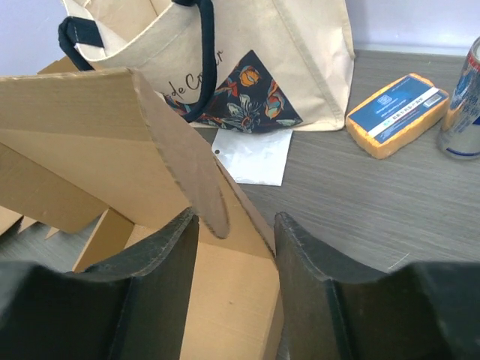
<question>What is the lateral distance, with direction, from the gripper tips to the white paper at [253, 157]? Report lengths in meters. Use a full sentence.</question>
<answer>To be in line with the white paper at [253, 157], the fingertips should slide 0.02 meters right.</answer>
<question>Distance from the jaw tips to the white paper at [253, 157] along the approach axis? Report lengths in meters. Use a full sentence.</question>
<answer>The forward distance from the fingertips along the tool axis to the white paper at [253, 157] is 0.22 meters.</answer>
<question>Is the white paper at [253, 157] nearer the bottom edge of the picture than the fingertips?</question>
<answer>No.</answer>
